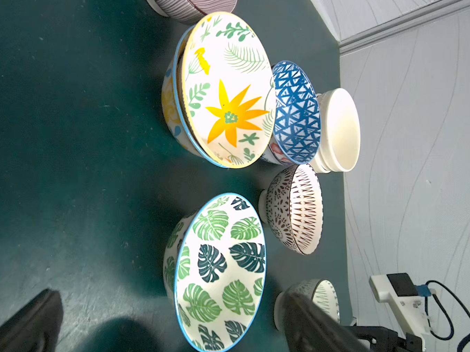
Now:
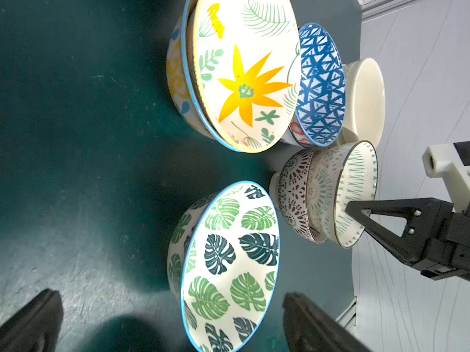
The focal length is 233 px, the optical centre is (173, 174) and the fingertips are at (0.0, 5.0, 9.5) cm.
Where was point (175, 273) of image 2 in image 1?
[170, 273]
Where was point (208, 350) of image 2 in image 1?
[201, 346]
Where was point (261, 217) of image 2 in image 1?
[248, 227]
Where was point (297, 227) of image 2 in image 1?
[284, 240]
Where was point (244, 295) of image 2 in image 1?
[234, 301]
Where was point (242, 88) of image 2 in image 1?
[227, 115]
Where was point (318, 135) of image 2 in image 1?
[298, 155]
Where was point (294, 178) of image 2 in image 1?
[279, 194]
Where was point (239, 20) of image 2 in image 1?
[222, 60]
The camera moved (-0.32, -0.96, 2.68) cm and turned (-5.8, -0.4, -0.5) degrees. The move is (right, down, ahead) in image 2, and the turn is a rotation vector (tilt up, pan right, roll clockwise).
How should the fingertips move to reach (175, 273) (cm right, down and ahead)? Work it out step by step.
Same point in image 1: (170, 273)
Lens distortion: small
Without the rotation = (170, 273) rotated by (5.8, 0.4, 0.5) degrees = (171, 246)
Parallax in y = 246 - 273 = -27 px
Pixels from centre = 246 - 174 = 72 px
Depth = (focal length * move down - pixels from centre * move ahead) / parallax = (233 * (-0.96) - 72 * 2.68) / (-27) = (-223.68 - 192.96) / (-27) = -416.64 / (-27) = 15.4 cm
Right of the camera ≈ 0.1 cm
Down from the camera ≈ 6.1 cm
Offset = (right, down, depth) - fingertips = (0.1, 6.1, 15.4) - (0.0, 5.0, 9.5) = (0.1, 1.1, 5.9) cm
Between the fingers? no
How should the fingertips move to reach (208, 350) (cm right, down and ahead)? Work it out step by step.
Same point in image 1: (201, 346)
Lens distortion: small
Without the rotation = (201, 346) rotated by (5.8, 0.4, 0.5) degrees = (199, 312)
Parallax in y = 312 - 350 = -38 px
Pixels from centre = 312 - 174 = 138 px
Depth = (focal length * move down - pixels from centre * move ahead) / parallax = (233 * (-0.96) - 138 * 2.68) / (-38) = (-223.68 - 369.84) / (-38) = -593.52 / (-38) = 15.6 cm
Right of the camera ≈ 2.4 cm
Down from the camera ≈ 11.1 cm
Offset = (right, down, depth) - fingertips = (2.4, 11.1, 15.6) - (0.0, 5.0, 9.5) = (2.4, 6.1, 6.1) cm
Between the fingers? no
